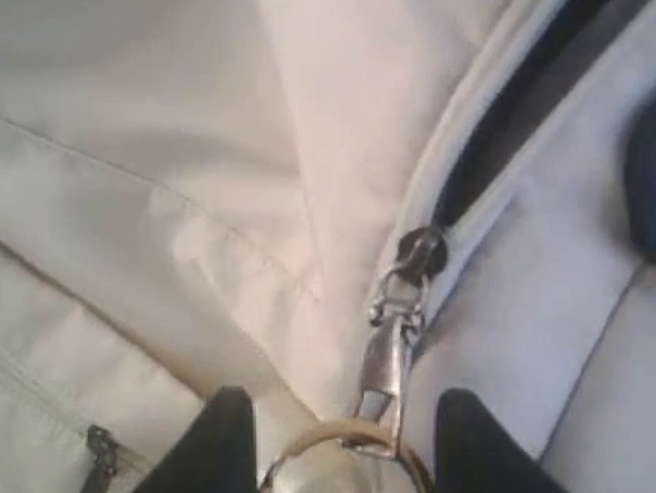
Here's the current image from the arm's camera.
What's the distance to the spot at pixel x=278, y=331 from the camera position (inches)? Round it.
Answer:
Somewhere near 9 inches.
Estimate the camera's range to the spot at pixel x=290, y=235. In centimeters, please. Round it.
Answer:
I'd estimate 24 centimeters.
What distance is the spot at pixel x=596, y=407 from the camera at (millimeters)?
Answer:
I'd say 140 millimeters.
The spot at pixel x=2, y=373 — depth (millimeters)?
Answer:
Roughly 267 millimeters from the viewpoint.
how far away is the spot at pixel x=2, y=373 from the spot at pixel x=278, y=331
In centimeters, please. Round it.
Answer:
About 11 centimeters, straight-line.
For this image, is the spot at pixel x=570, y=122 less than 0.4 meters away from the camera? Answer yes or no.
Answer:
yes
